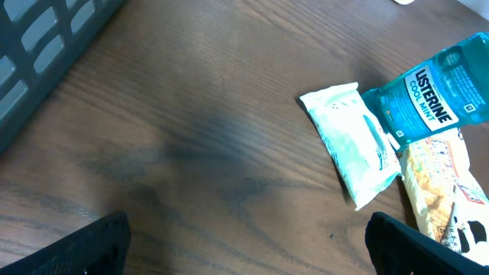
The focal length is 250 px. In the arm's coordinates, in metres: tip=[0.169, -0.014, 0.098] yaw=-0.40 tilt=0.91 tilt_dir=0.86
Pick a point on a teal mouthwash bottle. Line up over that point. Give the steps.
Teal mouthwash bottle: at (433, 99)
Spot straight below the gripper: (192, 233)
Gap right in the picture ≈ 0.192 m
Gap up in the picture ≈ 0.114 m
Picture right, in the arm's axes = (cos(yaw), sin(yaw)) = (cos(-0.40), sin(-0.40)) = (0.921, -0.389)
Picture up, in the arm's axes = (-sin(yaw), cos(yaw)) = (0.389, 0.921)
Move = gap right * picture right + gap up * picture up = 0.192 * (0.921, -0.389) + 0.114 * (0.389, 0.921) = (0.221, 0.030) m
Target = tip + move = (0.169, -0.014) + (0.221, 0.030) = (0.390, 0.016) m
Length of the move = sqrt(0.221^2 + 0.030^2) = 0.223 m
Lined up to begin with (within 0.02 m)? 0.223 >= 0.02, so no
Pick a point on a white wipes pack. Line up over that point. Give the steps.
White wipes pack: at (348, 127)
Spot straight below the gripper: (192, 233)
Gap right in the picture ≈ 0.137 m
Gap up in the picture ≈ 0.098 m
Picture right, in the arm's axes = (cos(yaw), sin(yaw)) = (cos(-0.40), sin(-0.40)) = (0.921, -0.389)
Picture up, in the arm's axes = (-sin(yaw), cos(yaw)) = (0.389, 0.921)
Move = gap right * picture right + gap up * picture up = 0.137 * (0.921, -0.389) + 0.098 * (0.389, 0.921) = (0.164, 0.037) m
Target = tip + move = (0.169, -0.014) + (0.164, 0.037) = (0.333, 0.023) m
Length of the move = sqrt(0.164^2 + 0.037^2) = 0.168 m
Lined up to begin with (within 0.02 m)? 0.168 >= 0.02, so no
